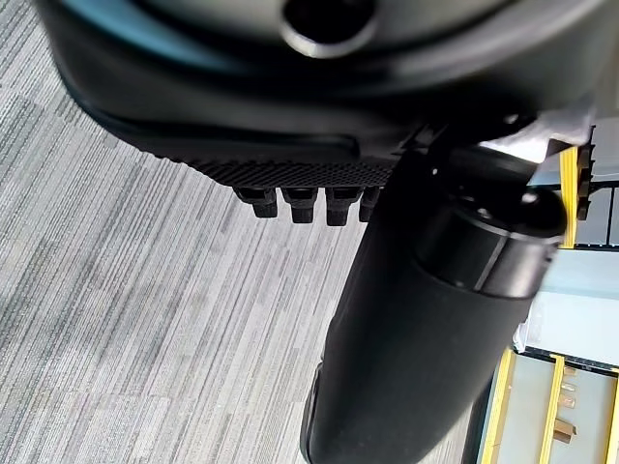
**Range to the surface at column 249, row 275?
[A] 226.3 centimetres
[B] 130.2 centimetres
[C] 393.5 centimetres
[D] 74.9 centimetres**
D

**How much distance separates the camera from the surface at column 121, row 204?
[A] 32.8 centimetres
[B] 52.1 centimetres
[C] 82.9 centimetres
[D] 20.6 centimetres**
B

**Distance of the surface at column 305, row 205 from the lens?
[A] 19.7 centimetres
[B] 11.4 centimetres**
A

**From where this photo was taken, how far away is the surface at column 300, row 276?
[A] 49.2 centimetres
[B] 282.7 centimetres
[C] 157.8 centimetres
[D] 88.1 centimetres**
D

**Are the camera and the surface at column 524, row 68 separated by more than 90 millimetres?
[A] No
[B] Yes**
A

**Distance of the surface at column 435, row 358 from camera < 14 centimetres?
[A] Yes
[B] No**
A

